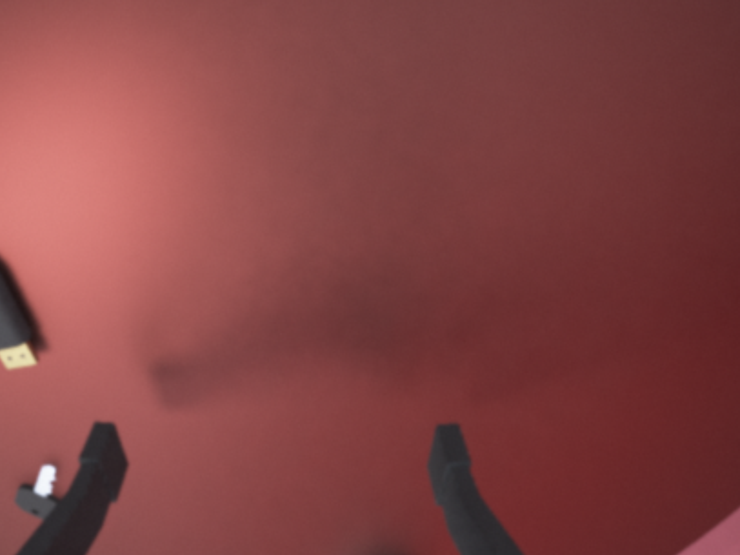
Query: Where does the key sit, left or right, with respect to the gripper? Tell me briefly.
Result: Left, that's it.
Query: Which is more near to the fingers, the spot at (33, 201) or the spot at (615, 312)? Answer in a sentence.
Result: Go with the spot at (33, 201).
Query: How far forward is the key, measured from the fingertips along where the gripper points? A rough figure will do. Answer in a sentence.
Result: That'd be 2 cm.
